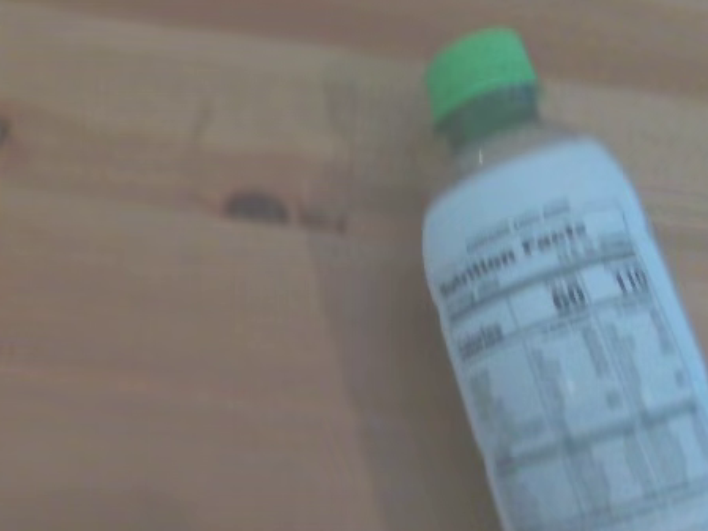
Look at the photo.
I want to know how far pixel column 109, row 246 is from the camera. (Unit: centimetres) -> approx. 27.8 centimetres
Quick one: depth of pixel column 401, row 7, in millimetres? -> approx. 319 millimetres
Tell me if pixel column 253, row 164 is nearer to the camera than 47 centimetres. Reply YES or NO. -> YES
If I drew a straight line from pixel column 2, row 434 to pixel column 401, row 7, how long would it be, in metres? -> approx. 0.181 metres
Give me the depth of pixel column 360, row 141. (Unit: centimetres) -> approx. 30.2 centimetres
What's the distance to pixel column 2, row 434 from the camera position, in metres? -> approx. 0.258 metres
